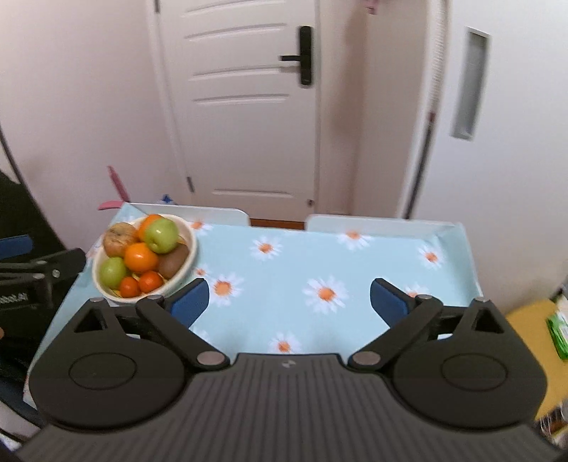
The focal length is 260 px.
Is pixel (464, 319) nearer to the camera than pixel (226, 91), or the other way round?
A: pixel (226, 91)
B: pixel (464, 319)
B
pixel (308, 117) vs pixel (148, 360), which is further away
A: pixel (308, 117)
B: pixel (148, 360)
A
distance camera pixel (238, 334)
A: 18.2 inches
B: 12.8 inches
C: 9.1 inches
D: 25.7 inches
B
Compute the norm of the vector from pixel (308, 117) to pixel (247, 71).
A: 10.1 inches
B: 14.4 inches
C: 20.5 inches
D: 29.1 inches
B
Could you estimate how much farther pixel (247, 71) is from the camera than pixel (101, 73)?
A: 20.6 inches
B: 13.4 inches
B
